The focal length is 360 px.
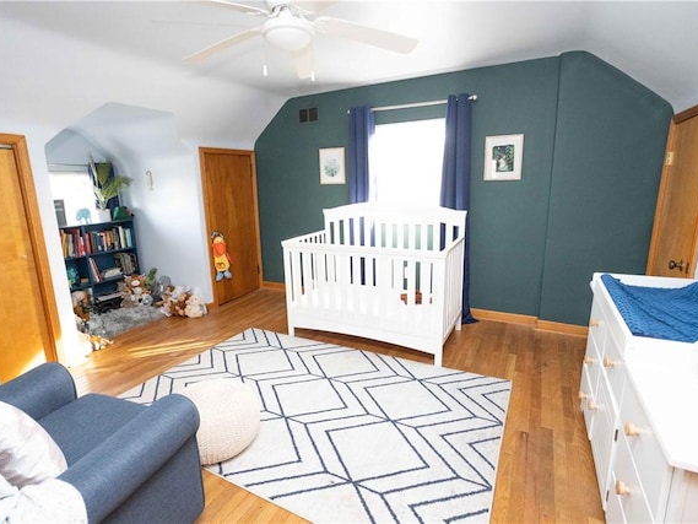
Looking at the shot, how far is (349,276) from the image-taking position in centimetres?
298

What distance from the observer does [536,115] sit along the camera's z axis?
3.18 meters

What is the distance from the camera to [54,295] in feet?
9.15

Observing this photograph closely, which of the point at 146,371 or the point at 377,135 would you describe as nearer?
the point at 146,371

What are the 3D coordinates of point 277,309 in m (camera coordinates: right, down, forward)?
(-0.81, 0.54, 4.11)

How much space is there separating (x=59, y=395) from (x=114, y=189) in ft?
10.5

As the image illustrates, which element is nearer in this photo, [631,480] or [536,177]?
[631,480]

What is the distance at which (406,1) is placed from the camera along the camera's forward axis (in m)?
2.06

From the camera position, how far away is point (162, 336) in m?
3.41

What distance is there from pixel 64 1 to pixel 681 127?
12.6 ft

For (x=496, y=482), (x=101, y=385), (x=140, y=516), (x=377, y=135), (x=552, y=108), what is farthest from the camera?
(x=377, y=135)

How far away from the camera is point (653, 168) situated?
2849mm

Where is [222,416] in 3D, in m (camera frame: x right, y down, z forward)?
(-0.65, 0.79, 1.84)

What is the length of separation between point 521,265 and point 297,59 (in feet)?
8.69

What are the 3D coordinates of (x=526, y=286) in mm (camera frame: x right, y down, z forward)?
(1670, 230, 3477)

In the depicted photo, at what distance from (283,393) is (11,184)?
7.89ft

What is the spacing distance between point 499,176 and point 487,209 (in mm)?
316

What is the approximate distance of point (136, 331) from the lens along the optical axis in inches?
139

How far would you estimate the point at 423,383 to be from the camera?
2.55m

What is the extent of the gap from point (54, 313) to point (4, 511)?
2447mm

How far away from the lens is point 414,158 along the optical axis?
3749 millimetres

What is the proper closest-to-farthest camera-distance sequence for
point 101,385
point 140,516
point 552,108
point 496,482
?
point 140,516 < point 496,482 < point 101,385 < point 552,108

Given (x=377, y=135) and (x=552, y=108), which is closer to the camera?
(x=552, y=108)
